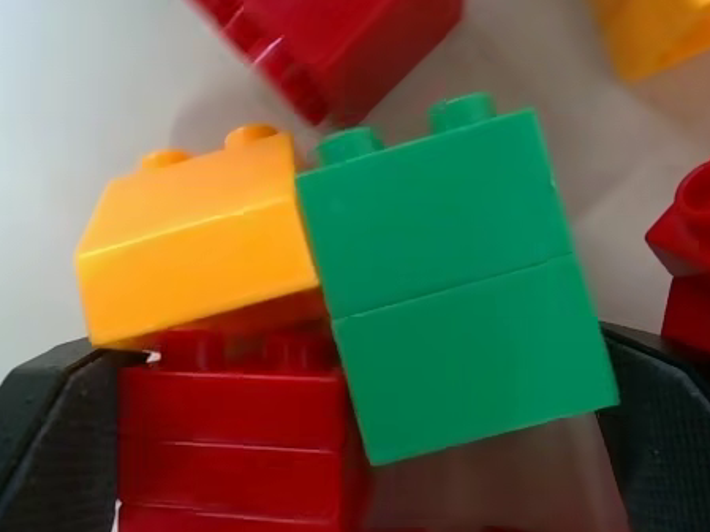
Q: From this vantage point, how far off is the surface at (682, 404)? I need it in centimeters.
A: About 7.1 centimeters
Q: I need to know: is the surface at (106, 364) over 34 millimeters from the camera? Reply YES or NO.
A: YES
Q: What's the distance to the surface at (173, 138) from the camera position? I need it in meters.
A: About 0.113 meters
